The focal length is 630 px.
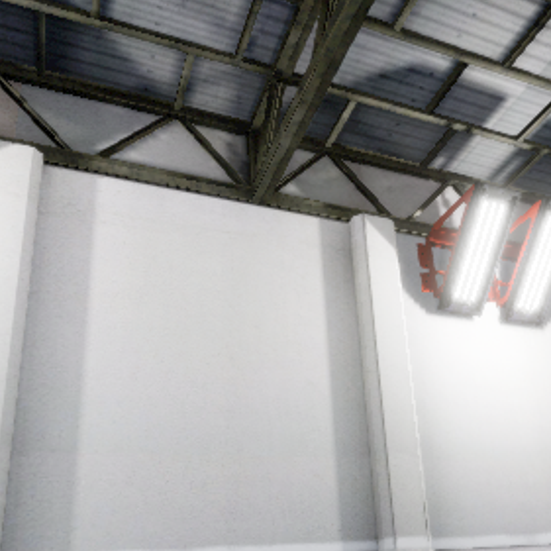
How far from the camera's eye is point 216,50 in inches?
286

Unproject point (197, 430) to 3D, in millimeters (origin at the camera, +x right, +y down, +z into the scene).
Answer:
(-746, 1548, 6135)

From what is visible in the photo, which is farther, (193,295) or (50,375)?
(193,295)

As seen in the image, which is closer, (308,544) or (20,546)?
(20,546)

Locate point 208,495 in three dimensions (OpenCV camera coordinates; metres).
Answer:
(-0.62, 2.11, 5.85)

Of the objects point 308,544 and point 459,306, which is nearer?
point 308,544

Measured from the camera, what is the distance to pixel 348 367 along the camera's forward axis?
6998mm

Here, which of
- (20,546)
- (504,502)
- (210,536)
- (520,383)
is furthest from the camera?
(520,383)

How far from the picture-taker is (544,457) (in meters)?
7.24

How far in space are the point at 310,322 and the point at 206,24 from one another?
10.6ft

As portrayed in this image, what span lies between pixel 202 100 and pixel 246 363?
3235mm

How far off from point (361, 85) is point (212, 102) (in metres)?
1.76

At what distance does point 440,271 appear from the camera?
8.12m

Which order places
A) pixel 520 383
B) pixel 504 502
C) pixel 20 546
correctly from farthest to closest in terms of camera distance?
pixel 520 383, pixel 504 502, pixel 20 546

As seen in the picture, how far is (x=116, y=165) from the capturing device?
7.31 metres

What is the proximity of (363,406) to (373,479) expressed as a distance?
32.6 inches

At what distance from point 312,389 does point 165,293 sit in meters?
1.84

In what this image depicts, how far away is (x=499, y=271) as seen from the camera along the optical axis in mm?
8479

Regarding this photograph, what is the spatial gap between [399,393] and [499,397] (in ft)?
5.26

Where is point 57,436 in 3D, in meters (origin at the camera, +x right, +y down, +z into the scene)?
(-1.91, 1.47, 5.74)

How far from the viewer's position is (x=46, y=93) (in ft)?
24.8

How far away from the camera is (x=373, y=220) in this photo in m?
7.84

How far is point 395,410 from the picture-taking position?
262 inches
